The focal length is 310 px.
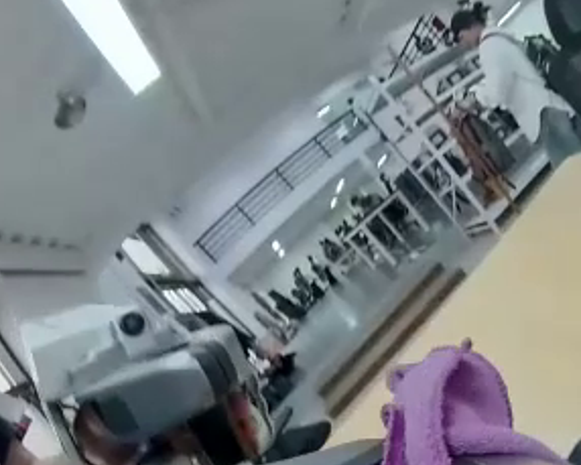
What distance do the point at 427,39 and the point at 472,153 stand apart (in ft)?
8.187

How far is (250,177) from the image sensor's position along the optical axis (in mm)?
4345

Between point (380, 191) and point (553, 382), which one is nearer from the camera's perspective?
point (553, 382)

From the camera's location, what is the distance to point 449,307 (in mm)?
530

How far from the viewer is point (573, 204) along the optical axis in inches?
16.54

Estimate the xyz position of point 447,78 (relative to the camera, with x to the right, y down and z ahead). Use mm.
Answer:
(1597, -1821, 3063)

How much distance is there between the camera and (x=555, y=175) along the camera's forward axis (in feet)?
1.991

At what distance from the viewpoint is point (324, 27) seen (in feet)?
9.978

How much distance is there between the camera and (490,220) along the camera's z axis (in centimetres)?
260.5

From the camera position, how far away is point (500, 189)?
1792mm

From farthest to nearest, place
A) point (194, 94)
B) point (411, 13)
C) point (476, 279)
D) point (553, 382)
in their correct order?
1. point (411, 13)
2. point (194, 94)
3. point (476, 279)
4. point (553, 382)

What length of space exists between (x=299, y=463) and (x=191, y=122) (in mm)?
3422

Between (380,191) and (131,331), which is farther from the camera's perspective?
(380,191)

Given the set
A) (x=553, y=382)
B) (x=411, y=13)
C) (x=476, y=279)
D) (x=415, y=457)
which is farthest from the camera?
(x=411, y=13)

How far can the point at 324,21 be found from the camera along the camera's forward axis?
2.971 m

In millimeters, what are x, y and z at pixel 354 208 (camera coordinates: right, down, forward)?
(830, -339, 4136)

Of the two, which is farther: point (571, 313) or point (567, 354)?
point (571, 313)

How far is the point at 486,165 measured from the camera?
1.767 m

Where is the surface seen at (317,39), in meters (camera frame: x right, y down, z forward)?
(0.158, -2.018, 3.149)

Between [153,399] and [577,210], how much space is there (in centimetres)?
63.4

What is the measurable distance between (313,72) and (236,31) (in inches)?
47.75

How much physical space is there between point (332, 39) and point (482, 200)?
236.0cm

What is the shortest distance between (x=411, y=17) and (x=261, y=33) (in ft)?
6.489
